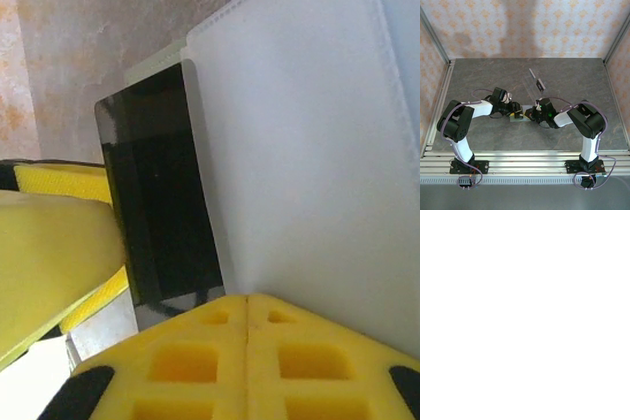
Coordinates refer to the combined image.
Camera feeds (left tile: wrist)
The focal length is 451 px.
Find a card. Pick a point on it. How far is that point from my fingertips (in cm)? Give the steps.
Where the fingertips would meet: pixel (252, 317), depth: about 9.3 cm
Card: pixel (160, 187), depth: about 11.5 cm
Forward = object depth - fingertip depth = 11.5 - 9.3 = 2.2 cm
Right of the fingertips: about -2.3 cm
Down from the fingertips: about -2.5 cm
Straight-line distance = sqrt(forward^2 + right^2 + down^2) = sqrt(2.2^2 + (-2.3)^2 + (-2.5)^2) = 4.0 cm
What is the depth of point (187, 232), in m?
0.108
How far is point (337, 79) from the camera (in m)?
0.068
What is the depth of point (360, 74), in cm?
6.5
